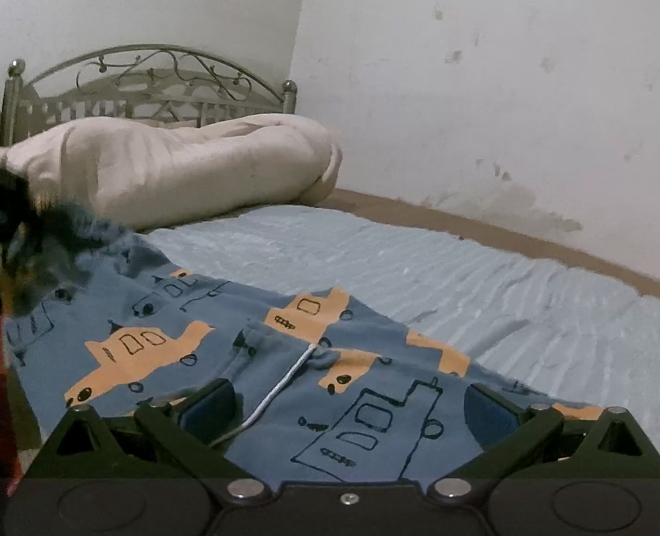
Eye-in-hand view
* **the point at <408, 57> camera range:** 140.6 centimetres
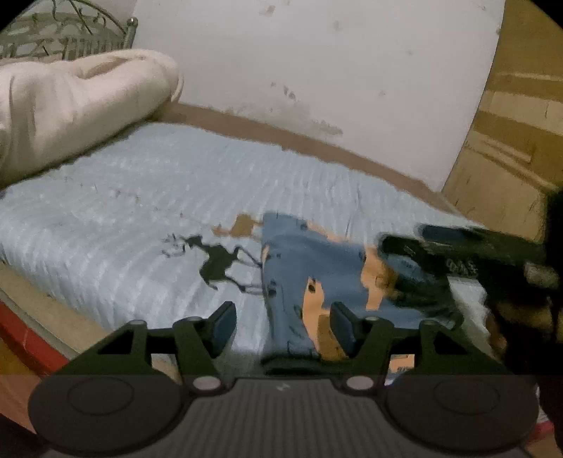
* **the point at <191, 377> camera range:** 6.0 centimetres
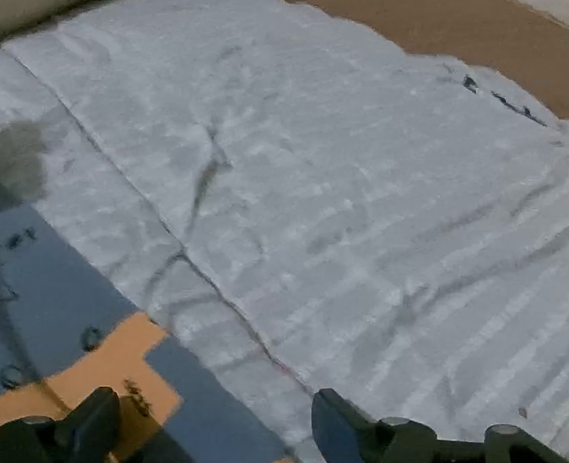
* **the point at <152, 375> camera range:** 16.1 centimetres
